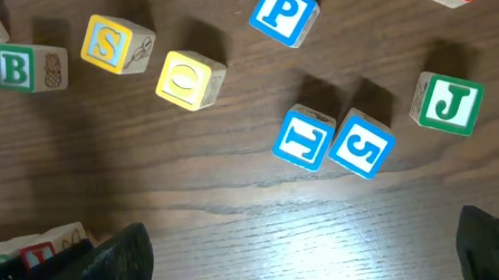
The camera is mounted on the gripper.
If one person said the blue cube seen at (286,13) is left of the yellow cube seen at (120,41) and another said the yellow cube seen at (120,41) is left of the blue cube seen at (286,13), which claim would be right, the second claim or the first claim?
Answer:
The second claim.
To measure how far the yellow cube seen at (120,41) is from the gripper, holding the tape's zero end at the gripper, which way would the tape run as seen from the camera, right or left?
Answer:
Left.
